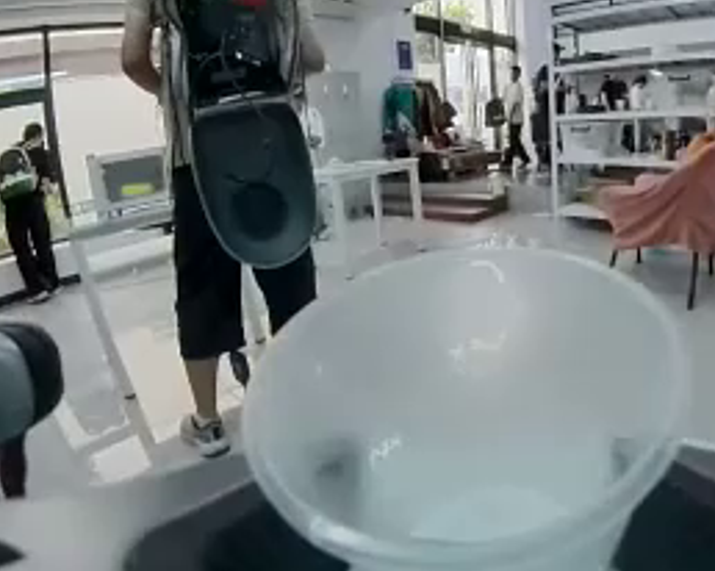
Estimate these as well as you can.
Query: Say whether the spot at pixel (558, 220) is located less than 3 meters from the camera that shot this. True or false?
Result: false
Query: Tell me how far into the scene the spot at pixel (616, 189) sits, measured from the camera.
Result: about 1.84 meters
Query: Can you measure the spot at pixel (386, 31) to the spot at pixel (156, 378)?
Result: about 5.24 meters
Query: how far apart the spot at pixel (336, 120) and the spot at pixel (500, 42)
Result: about 2.63 meters
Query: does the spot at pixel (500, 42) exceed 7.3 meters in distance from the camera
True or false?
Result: false
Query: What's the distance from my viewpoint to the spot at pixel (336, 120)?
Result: about 5.32 meters
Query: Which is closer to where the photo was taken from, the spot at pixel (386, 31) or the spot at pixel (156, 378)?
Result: the spot at pixel (156, 378)
